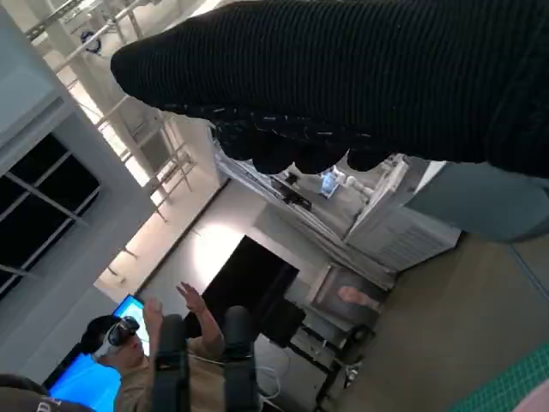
Q: How far off is point (222, 44) from whoever took this picture, in centimeters? Number only.
A: 7.1
Q: How far away does point (418, 129) sit from the point where this was shot, in centimeters? Number only.
A: 6.2
Q: Point (228, 36) from point (162, 84), distance, in centimeters? Number only.
A: 2.0
Q: what depth is point (162, 84) at
(Unit: centimeters) Number only.
A: 7.9
Q: how far away is point (167, 87) from the camera in this shot
(Unit: centimeters) Number only.
A: 7.9
Q: the depth at point (228, 36), in centimeters? Number only.
A: 7.0
